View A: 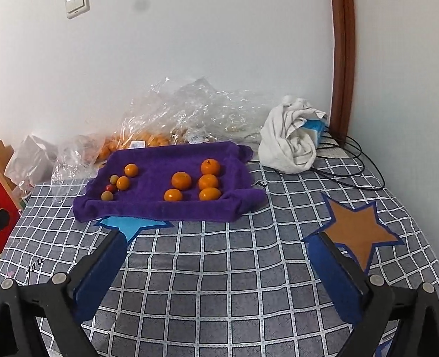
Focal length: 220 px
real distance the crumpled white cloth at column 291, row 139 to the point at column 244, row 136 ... 15.3 cm
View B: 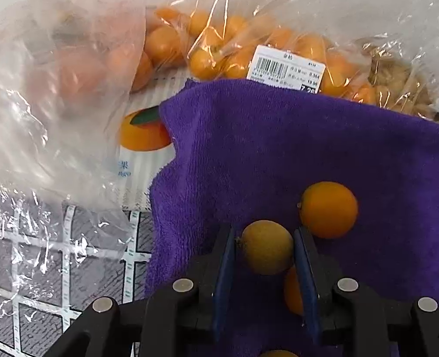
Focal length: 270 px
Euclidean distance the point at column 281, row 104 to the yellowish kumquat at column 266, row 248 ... 9.6 cm
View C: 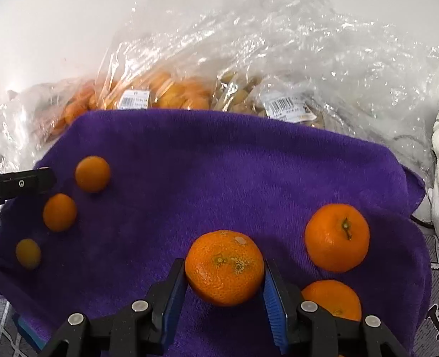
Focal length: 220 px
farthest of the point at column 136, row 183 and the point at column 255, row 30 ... the point at column 255, row 30
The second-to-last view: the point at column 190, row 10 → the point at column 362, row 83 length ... 16.2 cm
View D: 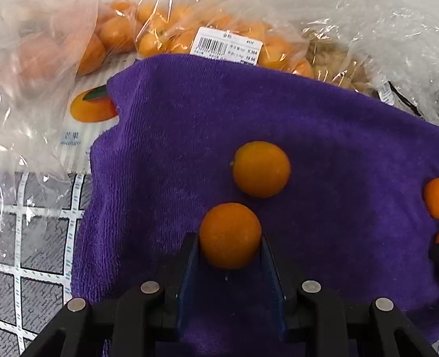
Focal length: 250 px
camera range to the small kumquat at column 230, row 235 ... 11.2 cm
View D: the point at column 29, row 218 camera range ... 12.1 cm
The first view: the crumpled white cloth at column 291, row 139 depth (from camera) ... 47.9 cm
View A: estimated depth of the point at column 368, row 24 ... 36.2 cm
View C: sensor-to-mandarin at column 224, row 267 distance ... 9.5 cm
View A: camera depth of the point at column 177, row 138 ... 58.2 cm
